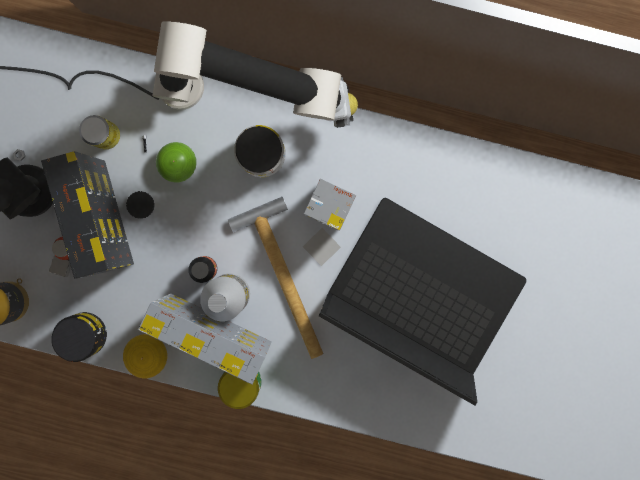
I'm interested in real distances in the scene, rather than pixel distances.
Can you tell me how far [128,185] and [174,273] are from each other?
0.185 meters

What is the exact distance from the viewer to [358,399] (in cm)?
240.7

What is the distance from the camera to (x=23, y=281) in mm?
2405

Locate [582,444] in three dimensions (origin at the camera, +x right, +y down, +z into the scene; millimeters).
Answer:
(490, 382, 2408)

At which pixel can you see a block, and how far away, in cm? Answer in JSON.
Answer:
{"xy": [60, 267], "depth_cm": 237.3}

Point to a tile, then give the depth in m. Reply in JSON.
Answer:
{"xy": [321, 246], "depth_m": 2.402}

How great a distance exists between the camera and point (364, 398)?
2407 millimetres

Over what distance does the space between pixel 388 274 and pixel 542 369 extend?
1.111 feet

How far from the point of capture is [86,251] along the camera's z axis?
210.3 cm

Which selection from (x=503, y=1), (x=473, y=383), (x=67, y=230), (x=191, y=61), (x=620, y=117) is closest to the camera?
(x=191, y=61)

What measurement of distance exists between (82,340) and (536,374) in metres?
0.837

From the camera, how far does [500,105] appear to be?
3.040 metres

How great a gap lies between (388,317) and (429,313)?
0.251 ft

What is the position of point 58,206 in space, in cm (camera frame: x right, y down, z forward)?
(-42.6, -5.5, 210.2)

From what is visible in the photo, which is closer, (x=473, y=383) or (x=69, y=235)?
(x=69, y=235)

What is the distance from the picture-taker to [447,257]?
2393 mm

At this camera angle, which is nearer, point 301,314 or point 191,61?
point 191,61

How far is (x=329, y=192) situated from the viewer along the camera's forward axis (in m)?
2.201

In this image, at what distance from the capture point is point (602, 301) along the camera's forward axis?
2.405 m
